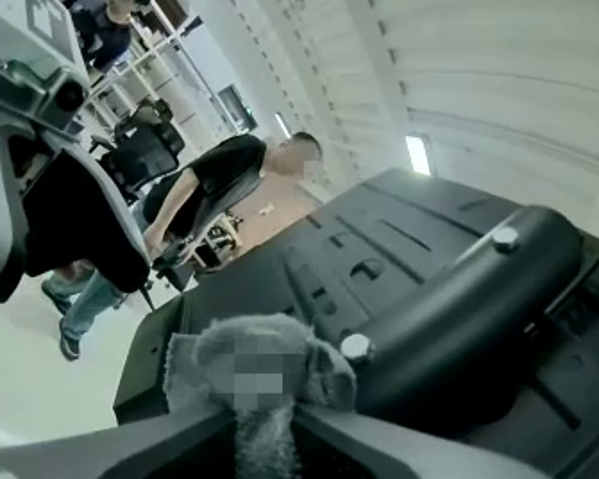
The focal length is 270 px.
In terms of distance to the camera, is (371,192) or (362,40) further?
(362,40)

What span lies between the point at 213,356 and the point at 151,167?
259.7cm

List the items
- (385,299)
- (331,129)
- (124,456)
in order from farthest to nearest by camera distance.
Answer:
1. (331,129)
2. (385,299)
3. (124,456)

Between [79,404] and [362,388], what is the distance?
172.9cm

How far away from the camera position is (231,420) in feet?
0.263

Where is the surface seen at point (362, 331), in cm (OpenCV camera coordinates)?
(3.1, 4.4, 12.6)

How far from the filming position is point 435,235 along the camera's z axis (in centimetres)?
36.3

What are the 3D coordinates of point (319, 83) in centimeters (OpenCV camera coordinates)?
(29.1, -208.0, 339.2)

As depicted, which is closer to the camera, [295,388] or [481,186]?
[295,388]

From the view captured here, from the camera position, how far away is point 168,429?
6.4 cm

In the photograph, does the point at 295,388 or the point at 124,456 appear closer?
the point at 124,456

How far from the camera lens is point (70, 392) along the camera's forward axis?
1017 millimetres

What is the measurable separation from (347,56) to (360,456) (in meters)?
3.106

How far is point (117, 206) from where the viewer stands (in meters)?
0.135

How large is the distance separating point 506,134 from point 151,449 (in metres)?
2.112

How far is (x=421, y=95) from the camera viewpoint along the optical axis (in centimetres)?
200.9

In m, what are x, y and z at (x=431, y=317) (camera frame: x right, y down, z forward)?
(0.061, 0.034, 0.115)

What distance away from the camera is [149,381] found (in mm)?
332

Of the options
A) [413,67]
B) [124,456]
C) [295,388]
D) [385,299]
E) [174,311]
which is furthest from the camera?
[413,67]

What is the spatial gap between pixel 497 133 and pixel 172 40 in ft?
15.548

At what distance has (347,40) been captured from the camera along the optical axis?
7.557 feet

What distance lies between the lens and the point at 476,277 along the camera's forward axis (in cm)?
11.9

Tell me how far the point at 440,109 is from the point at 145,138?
2.519 metres
